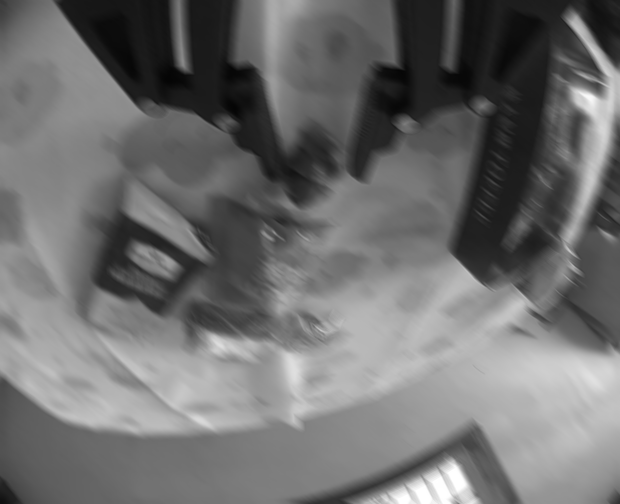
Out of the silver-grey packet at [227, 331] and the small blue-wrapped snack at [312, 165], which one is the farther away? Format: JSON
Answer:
{"answer": "silver-grey packet"}
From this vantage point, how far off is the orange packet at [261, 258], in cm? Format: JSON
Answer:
{"answer_cm": 12.8}
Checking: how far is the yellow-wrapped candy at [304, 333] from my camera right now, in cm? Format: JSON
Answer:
{"answer_cm": 19.6}
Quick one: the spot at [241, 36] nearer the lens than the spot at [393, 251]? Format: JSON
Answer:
{"answer": true}
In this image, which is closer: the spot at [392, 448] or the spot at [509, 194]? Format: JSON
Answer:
{"answer": "spot at [509, 194]"}
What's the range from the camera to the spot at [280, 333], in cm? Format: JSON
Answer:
{"answer_cm": 19.0}
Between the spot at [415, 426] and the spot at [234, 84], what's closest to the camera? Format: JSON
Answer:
{"answer": "spot at [234, 84]"}
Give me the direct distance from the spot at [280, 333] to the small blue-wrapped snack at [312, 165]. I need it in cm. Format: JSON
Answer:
{"answer_cm": 13.2}
